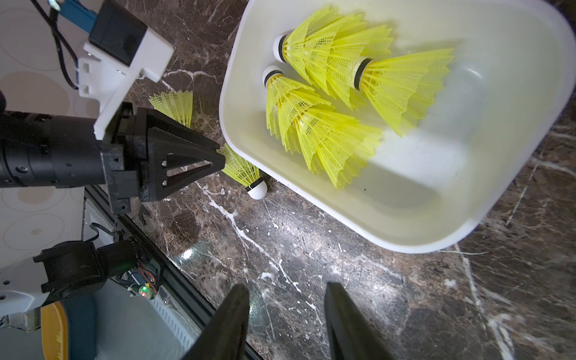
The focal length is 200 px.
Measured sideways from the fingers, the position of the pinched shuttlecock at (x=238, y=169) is 6.2 centimetres to the left.
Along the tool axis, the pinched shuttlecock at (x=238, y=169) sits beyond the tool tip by 16.8 centimetres.
